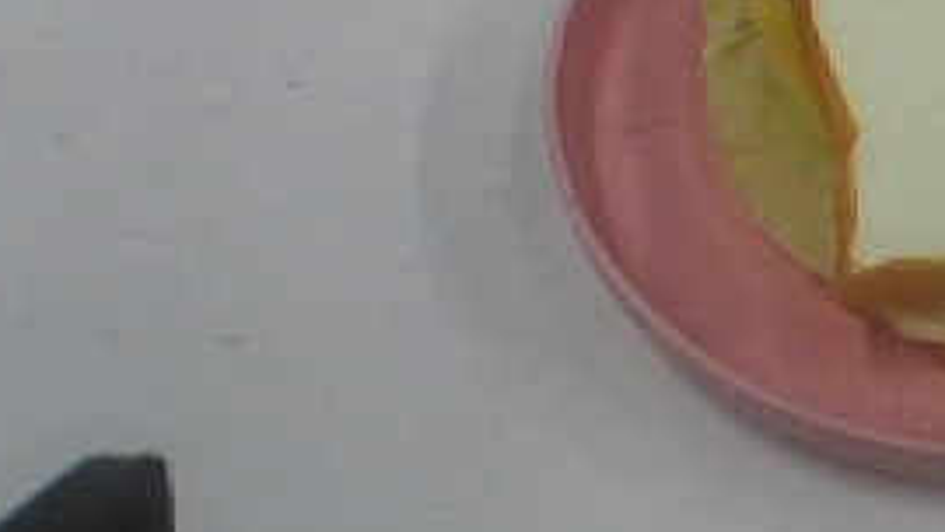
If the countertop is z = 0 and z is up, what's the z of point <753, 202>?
About 16 mm.
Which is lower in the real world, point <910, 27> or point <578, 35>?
Point <578, 35>.
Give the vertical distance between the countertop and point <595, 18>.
About 21 mm.
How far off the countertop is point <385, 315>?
About 0 mm.
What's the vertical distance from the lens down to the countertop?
About 356 mm.
